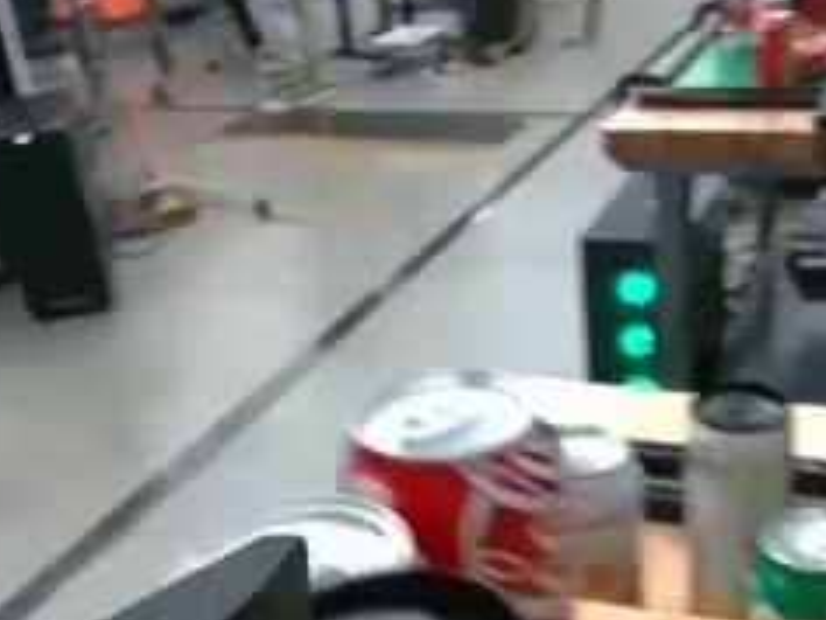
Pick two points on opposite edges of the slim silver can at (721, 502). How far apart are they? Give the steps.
Actual size ≈ 5.4 cm
Endpoints: (684, 502), (785, 502)
Apparent size = 785 − 684 = 101 px
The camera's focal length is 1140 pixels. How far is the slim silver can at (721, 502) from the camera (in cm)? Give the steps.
Depth = focal length × actual size ÷ apparent size = 1140 × 5.4 ÷ 101 = 61.0 cm
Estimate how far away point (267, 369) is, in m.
2.995
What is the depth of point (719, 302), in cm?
235.3
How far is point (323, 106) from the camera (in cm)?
515.1
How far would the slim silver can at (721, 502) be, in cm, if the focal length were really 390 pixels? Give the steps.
Depth = focal length × actual size ÷ apparent size = 390 × 5.4 ÷ 101 = 20.9 cm
